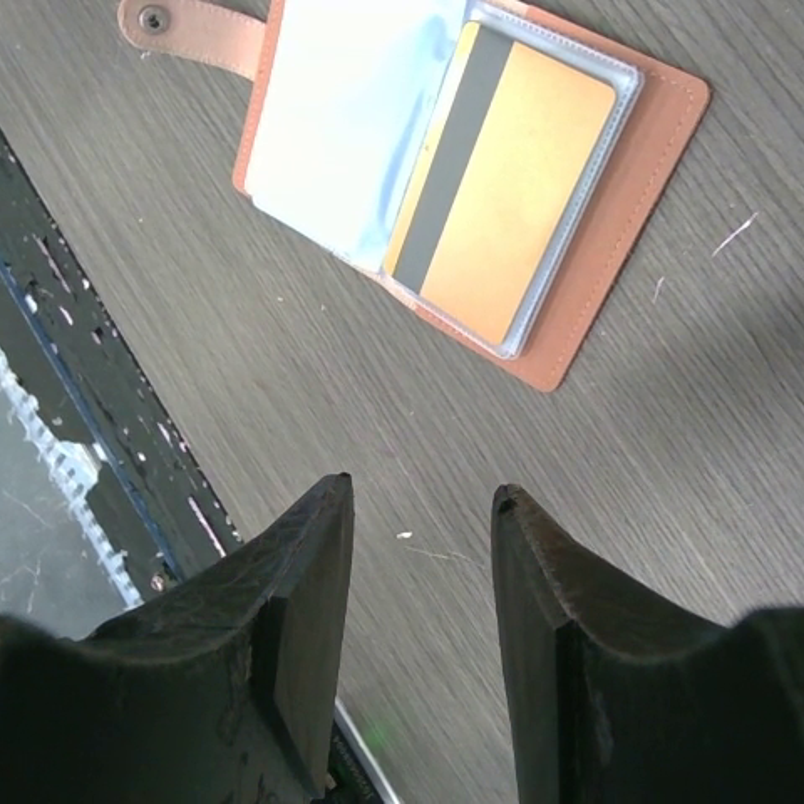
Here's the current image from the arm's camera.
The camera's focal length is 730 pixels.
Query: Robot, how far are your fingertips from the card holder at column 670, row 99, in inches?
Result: 5.3
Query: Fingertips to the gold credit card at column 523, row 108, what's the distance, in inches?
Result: 5.0
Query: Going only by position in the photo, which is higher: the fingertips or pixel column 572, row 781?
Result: the fingertips
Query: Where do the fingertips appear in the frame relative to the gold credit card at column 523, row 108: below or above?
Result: below
